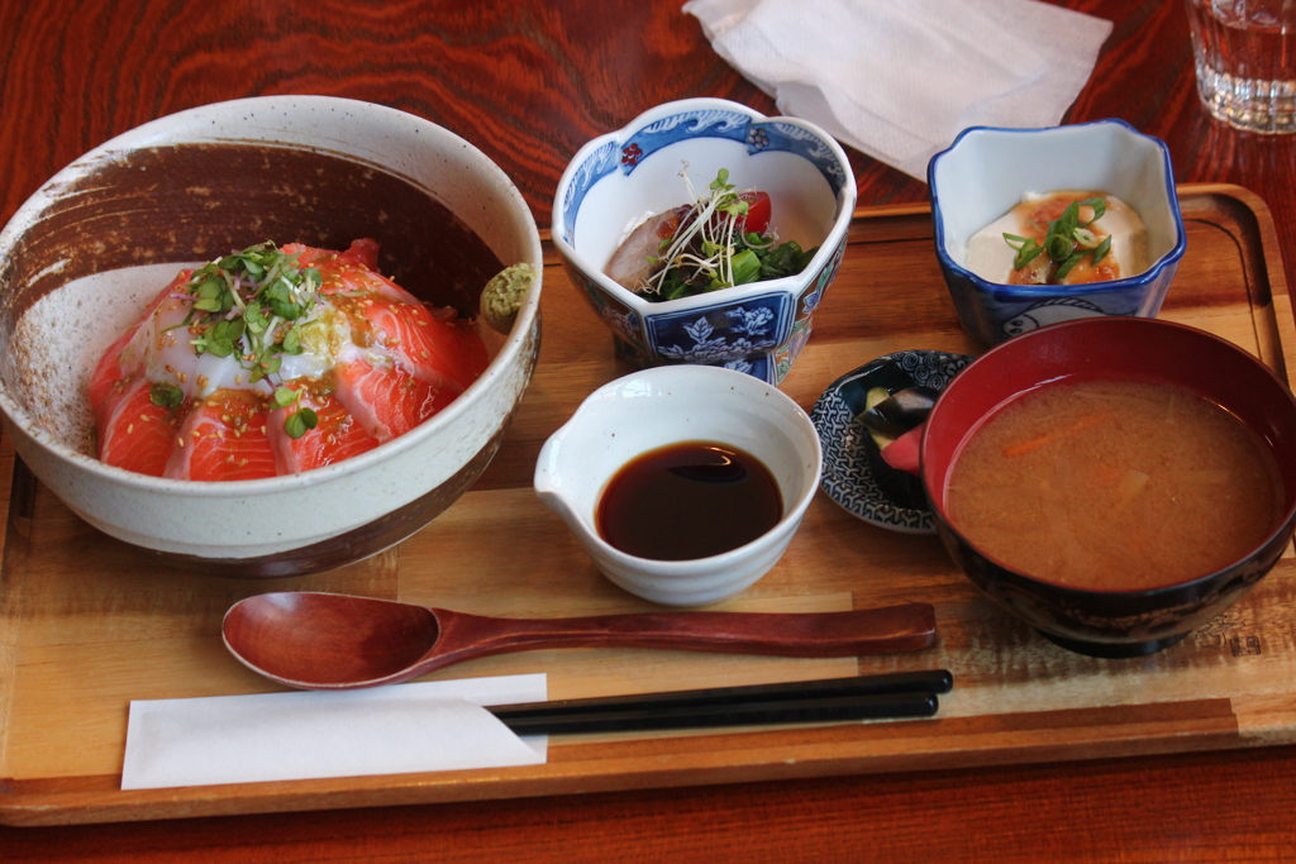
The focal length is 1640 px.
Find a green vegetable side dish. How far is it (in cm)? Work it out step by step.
Pixel: (705, 247)
Endpoints: (606, 267), (816, 247)
Apparent size = sqrt((816 - 606)^2 + (267 - 247)^2) = 211 px
True size ≈ 6.6 cm
Distance = focal length * true size / apparent size = 1640 * 6.6 / 211 = 51.3 cm
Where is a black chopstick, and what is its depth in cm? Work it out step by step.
Pixel: (738, 705)
Endpoints: (496, 716), (952, 686)
Apparent size = sqrt((952 - 496)^2 + (716 - 686)^2) = 457 px
True size ≈ 12.1 cm
Distance = focal length * true size / apparent size = 1640 * 12.1 / 457 = 43.4 cm
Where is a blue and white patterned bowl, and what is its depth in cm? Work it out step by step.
Pixel: (657, 186)
Endpoints: (553, 210), (844, 247)
Apparent size = sqrt((844 - 553)^2 + (247 - 210)^2) = 293 px
True size ≈ 9.3 cm
Distance = focal length * true size / apparent size = 1640 * 9.3 / 293 = 52.1 cm
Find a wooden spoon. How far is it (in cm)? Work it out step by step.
Pixel: (453, 639)
Endpoints: (225, 639), (930, 629)
Apparent size = sqrt((930 - 225)^2 + (639 - 629)^2) = 705 px
True size ≈ 19.5 cm
Distance = focal length * true size / apparent size = 1640 * 19.5 / 705 = 45.4 cm
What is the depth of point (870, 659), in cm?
44.7
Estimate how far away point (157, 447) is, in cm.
46.8
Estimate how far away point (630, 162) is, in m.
0.531
